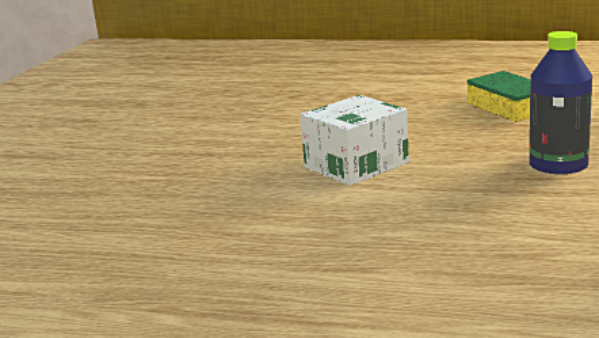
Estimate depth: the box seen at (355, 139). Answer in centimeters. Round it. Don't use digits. ninety-four centimetres
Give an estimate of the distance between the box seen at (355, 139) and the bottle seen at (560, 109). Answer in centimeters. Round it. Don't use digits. twenty-two centimetres
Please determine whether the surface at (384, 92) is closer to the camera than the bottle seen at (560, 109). no
